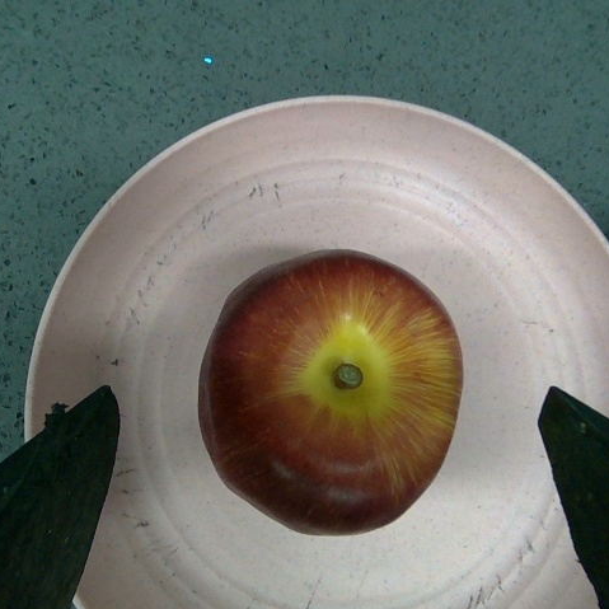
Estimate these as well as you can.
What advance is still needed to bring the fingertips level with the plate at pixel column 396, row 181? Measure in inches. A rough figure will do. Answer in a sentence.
Along where the gripper points, the separation between its tips and the plate at pixel column 396, row 181 is 5 inches.

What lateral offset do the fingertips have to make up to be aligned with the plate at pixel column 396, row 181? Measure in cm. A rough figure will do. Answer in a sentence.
The arm's lateral step to align the jaws with the plate at pixel column 396, row 181 is 4 centimetres right.

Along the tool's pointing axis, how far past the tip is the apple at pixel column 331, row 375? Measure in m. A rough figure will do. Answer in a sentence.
Along the gripper's pointing direction, the apple at pixel column 331, row 375 lies ahead of the fingertips by 0.02 metres.

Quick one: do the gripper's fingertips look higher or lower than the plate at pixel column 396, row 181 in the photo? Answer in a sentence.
In the photo, the gripper's fingertips appear lower than the plate at pixel column 396, row 181.

